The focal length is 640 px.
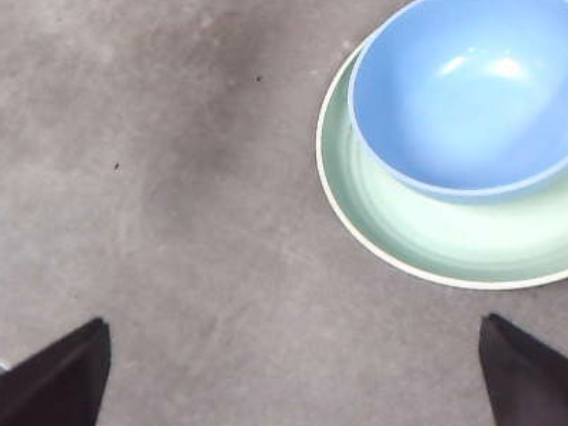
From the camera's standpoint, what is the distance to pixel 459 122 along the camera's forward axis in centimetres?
39.4

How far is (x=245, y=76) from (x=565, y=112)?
21.7 cm

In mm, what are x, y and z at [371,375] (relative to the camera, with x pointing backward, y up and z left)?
(-349, -87, -47)

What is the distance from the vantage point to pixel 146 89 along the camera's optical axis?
49.2 centimetres

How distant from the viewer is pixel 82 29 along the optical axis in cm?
54.7

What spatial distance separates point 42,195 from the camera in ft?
1.583

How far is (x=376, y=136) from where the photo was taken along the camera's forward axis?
1.192ft

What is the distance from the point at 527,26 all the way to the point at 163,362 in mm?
292

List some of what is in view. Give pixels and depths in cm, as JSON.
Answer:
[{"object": "blue bowl", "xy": [482, 85], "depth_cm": 39.8}]

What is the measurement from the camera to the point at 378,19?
447 millimetres

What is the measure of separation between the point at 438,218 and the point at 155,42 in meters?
0.277

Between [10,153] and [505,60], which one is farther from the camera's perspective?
[10,153]

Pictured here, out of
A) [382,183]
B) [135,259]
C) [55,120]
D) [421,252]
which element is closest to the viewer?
[421,252]

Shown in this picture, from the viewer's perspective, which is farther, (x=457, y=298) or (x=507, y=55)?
(x=507, y=55)

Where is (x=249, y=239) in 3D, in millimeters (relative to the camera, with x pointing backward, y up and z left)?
(-409, -17, 22)

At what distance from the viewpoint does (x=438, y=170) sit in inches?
15.01

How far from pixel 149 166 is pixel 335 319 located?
18.1 centimetres

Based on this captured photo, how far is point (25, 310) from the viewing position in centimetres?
44.3
